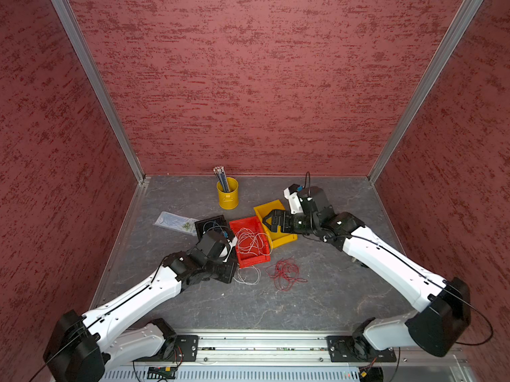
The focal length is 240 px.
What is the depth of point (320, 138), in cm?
109.6
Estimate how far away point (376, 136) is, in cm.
109.0
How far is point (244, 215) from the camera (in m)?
1.091
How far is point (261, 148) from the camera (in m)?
1.129
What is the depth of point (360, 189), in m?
1.190
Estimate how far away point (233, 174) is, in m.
1.268
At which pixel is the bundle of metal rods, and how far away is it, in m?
(219, 170), 1.008 m
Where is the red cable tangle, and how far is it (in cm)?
(283, 273), 92.0 cm
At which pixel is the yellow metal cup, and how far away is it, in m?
(227, 201), 1.061 m
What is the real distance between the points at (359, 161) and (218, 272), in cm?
91.4
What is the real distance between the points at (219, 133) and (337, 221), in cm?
69.7
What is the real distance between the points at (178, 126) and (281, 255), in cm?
69.4
